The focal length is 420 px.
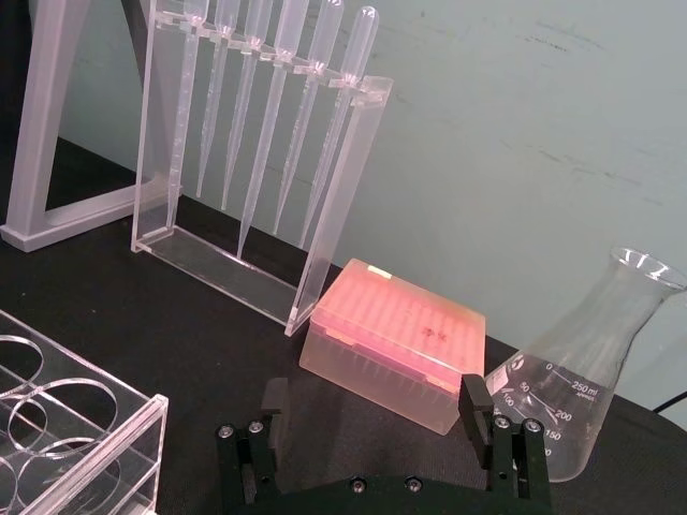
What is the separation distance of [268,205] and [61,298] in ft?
1.670

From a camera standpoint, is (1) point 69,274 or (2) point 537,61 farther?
(2) point 537,61

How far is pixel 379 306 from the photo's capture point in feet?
0.956

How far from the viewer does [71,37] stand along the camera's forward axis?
0.879 feet

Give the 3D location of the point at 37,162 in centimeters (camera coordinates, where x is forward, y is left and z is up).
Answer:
(28.9, 21.1, 6.6)

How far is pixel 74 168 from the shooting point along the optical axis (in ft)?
1.444

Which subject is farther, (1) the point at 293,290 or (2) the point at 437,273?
(2) the point at 437,273

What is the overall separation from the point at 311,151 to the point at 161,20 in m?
0.458

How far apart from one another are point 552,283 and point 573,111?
0.889 ft

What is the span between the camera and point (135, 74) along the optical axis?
753 millimetres

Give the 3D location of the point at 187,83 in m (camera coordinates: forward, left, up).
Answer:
(0.293, 0.108, 0.122)

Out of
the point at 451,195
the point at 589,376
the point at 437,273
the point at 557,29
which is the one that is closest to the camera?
the point at 589,376

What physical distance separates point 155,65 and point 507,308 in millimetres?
648

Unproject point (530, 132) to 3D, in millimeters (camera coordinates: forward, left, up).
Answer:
(602, -269, 180)

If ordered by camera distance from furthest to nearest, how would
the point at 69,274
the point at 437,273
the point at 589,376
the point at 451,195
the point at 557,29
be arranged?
the point at 437,273
the point at 451,195
the point at 557,29
the point at 69,274
the point at 589,376

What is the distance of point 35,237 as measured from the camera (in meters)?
0.309

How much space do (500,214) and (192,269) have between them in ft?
1.624

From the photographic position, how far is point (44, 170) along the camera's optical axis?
0.295m

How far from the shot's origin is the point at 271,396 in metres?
0.154

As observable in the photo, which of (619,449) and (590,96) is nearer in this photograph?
(619,449)

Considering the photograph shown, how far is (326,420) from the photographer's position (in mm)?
265

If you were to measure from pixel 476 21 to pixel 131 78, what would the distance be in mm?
597

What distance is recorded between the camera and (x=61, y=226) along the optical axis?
328mm
